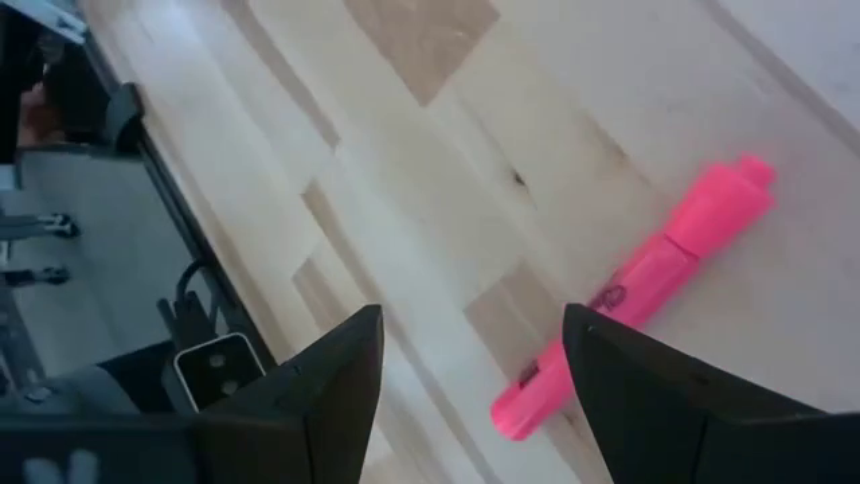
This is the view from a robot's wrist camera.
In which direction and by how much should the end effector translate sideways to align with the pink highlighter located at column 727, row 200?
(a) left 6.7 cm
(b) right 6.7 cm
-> (b)
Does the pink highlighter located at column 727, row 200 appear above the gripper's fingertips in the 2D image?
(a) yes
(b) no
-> (a)
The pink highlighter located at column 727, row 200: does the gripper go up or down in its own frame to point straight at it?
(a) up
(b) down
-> (a)
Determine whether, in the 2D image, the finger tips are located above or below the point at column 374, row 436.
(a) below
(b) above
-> (b)
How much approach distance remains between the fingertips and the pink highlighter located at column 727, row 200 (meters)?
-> 0.015 m
